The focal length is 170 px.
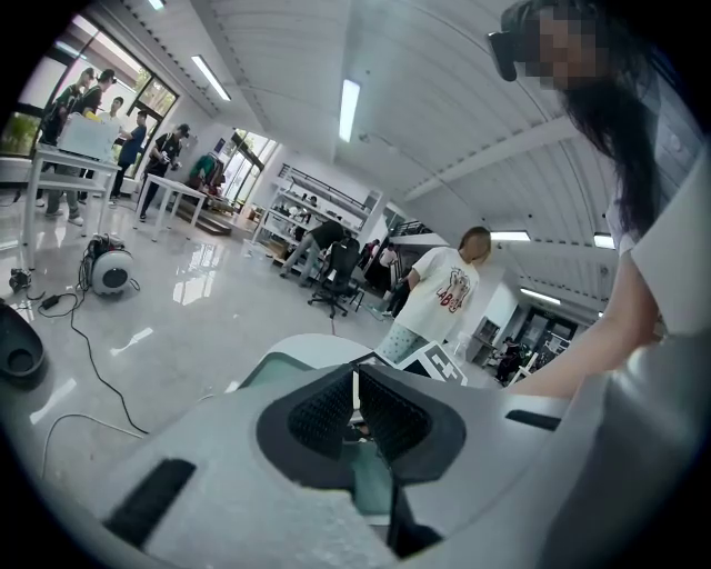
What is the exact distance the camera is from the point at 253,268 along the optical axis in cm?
247.6

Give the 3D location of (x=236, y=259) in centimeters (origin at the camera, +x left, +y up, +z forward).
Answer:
(197.0, 39.6, 239.3)

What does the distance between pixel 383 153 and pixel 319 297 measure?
2757 mm

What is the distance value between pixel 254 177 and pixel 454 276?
585.1cm

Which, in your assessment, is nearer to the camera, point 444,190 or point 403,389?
point 403,389

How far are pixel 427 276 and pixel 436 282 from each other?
7.1cm

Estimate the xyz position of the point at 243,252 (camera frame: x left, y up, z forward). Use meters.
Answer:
(2.036, 0.558, 2.681)

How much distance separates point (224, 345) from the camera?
3.238ft

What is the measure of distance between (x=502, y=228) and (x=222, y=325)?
13.873ft

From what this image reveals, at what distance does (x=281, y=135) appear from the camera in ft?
9.710

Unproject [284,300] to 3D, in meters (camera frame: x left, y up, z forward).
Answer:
(0.944, -0.224, 2.109)

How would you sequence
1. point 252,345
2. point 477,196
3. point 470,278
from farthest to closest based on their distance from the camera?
point 477,196 > point 252,345 > point 470,278

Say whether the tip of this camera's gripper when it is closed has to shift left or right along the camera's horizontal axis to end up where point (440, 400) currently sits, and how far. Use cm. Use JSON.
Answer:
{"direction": "right", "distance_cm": 2.8}

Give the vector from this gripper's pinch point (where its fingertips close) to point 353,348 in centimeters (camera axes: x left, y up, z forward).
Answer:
(1.7, -15.2, 40.2)

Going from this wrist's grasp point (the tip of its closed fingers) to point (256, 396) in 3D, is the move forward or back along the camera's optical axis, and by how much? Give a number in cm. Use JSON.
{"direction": "back", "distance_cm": 4.9}

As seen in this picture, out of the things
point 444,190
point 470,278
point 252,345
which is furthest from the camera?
point 444,190

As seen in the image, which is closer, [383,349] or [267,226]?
[383,349]

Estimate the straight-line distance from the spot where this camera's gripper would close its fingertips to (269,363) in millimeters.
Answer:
271

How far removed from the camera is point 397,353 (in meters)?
1.034

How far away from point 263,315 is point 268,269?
1.439 m

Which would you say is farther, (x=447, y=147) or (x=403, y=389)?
(x=447, y=147)

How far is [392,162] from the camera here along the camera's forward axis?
2.673m

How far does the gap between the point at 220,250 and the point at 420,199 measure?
4123 millimetres

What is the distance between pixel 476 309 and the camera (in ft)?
13.328

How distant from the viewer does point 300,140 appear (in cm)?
307.9

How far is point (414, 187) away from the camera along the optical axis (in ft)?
10.224

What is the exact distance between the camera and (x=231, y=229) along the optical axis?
3.283 m
